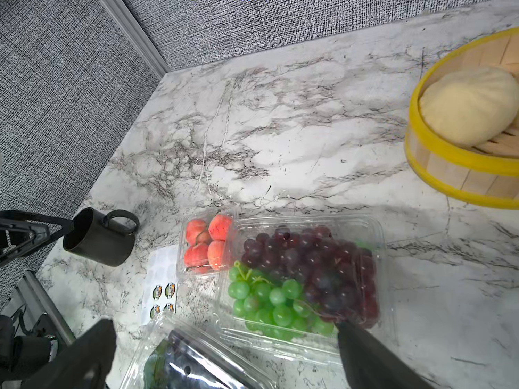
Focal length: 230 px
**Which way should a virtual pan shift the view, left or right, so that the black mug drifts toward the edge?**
right

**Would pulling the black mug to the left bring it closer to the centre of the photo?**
no

